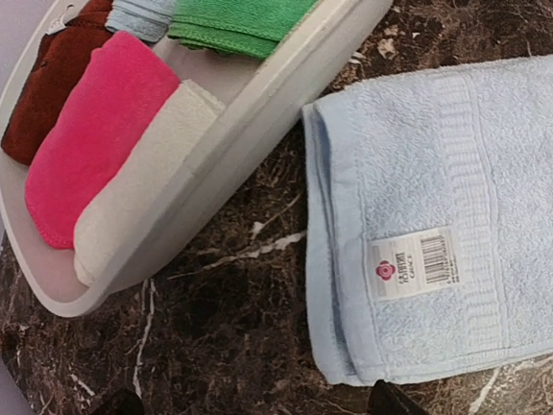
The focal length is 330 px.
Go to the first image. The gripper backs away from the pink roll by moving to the right.
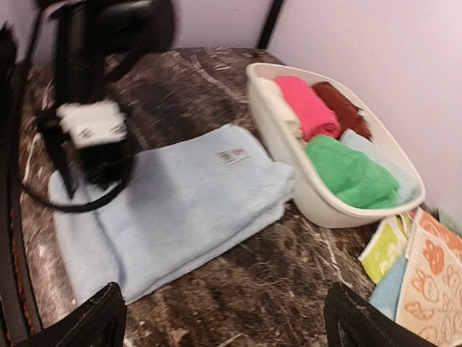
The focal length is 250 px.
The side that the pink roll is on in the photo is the right.
